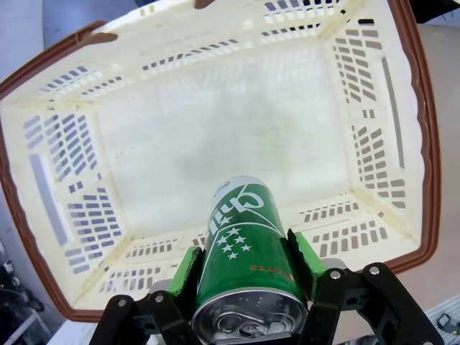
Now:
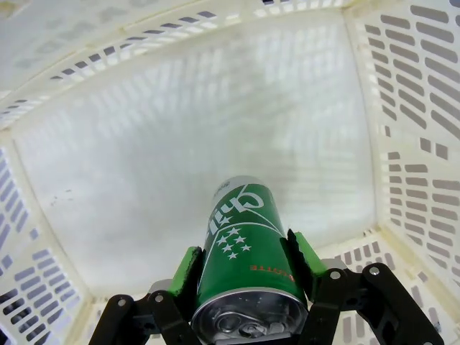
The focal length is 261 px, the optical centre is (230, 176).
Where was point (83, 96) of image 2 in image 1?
[152, 85]
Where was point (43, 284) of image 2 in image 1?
[100, 211]
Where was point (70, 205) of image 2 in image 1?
[131, 158]
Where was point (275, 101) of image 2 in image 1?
[274, 95]
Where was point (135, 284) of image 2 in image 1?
[168, 223]
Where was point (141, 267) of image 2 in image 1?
[175, 208]
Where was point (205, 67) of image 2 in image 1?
[232, 72]
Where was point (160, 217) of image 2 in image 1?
[195, 168]
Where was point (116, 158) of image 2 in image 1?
[171, 126]
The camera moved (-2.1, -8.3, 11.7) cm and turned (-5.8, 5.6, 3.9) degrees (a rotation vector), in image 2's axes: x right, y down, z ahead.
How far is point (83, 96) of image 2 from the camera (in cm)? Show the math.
Same point in image 1: (152, 85)
Lens distortion: too large to triangulate
Depth by eye ~ 20.2 cm
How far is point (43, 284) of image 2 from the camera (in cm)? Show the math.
Same point in image 1: (100, 211)
Lens distortion: too large to triangulate
Depth by eye ~ 20.7 cm
